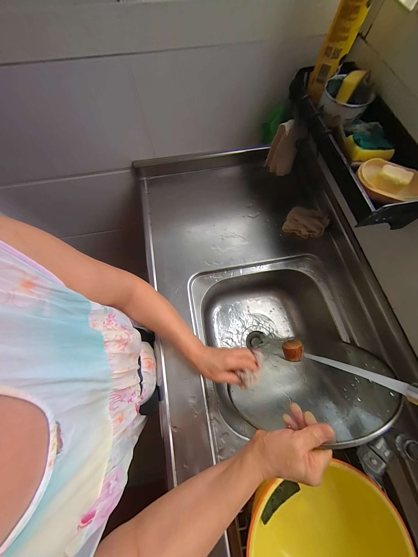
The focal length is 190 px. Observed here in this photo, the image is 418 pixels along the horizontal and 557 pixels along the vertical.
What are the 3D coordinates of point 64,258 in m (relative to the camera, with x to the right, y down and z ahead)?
(-0.174, -0.024, 0.225)

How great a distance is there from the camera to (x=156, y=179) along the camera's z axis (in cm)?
69.1

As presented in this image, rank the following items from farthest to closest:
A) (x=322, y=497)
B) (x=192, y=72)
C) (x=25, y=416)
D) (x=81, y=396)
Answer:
(x=192, y=72) > (x=322, y=497) > (x=81, y=396) > (x=25, y=416)

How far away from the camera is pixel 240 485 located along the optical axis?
252 mm

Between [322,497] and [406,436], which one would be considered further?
[322,497]

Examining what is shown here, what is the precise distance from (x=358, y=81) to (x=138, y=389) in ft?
2.48

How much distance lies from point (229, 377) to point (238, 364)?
0.04 meters

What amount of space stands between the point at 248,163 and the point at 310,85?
0.878 feet

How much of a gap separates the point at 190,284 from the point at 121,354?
0.29m

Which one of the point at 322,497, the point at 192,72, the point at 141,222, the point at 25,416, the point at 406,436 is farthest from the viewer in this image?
the point at 141,222

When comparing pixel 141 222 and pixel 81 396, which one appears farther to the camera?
pixel 141 222

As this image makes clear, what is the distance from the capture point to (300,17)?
48.3 centimetres

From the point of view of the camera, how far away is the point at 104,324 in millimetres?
272

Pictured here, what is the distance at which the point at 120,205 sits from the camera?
0.82 metres

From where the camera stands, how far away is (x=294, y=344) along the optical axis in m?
0.41

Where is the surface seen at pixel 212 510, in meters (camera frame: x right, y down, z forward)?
(0.004, 0.303, 0.244)

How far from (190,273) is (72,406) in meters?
0.40

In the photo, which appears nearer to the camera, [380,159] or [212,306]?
[380,159]

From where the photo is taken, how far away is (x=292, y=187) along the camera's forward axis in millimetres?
695

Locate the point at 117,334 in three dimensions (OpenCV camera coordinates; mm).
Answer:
(-129, 79, 262)

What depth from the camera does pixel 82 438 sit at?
0.631 ft

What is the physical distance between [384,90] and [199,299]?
633 millimetres

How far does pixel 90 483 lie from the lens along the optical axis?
19.1 centimetres
